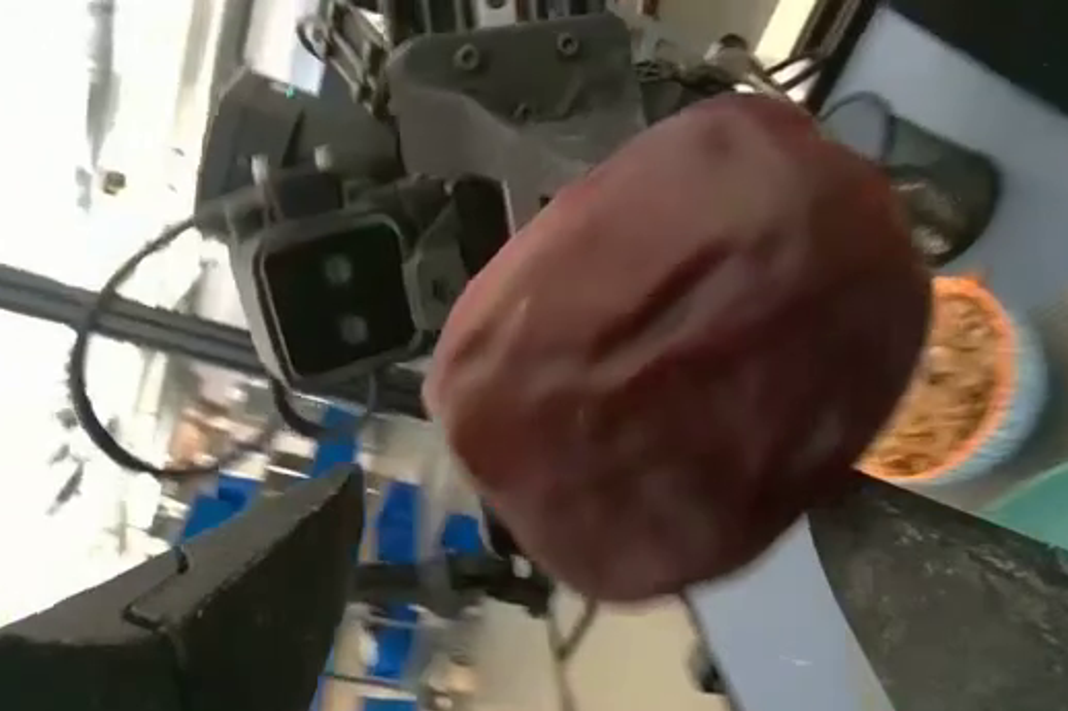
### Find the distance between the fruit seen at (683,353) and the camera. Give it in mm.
about 87 mm

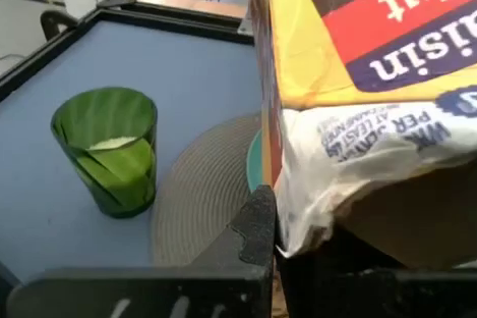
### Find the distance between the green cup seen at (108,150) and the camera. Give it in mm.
about 274 mm

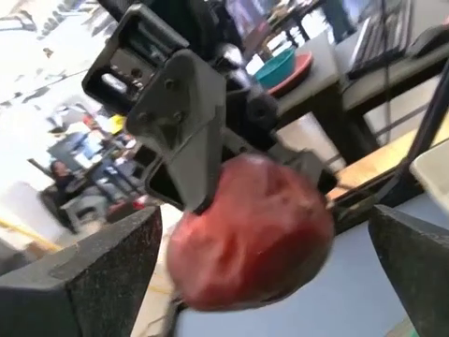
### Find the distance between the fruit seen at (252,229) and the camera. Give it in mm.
about 112 mm

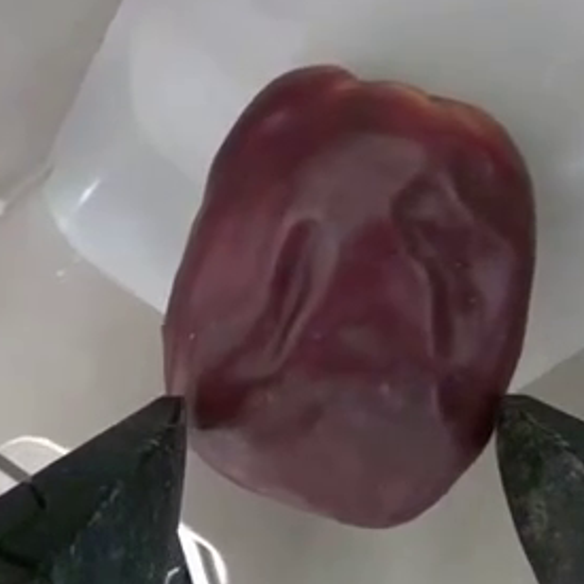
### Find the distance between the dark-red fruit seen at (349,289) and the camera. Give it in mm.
about 109 mm

